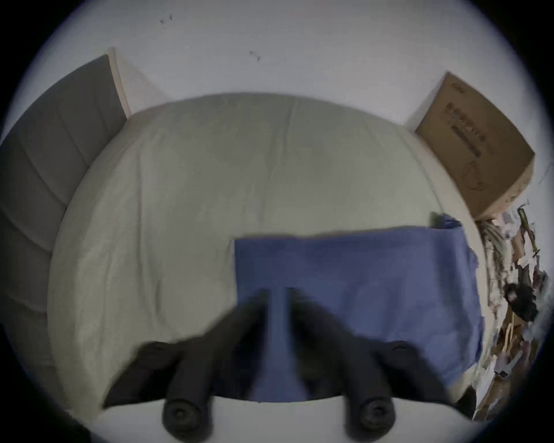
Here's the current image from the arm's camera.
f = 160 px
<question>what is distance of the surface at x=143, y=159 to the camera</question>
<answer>26.8 cm</answer>
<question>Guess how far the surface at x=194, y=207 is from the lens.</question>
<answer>22.4 cm</answer>
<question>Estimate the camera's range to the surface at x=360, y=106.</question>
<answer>56.7 cm</answer>
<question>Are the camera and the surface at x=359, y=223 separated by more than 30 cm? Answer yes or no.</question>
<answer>No</answer>
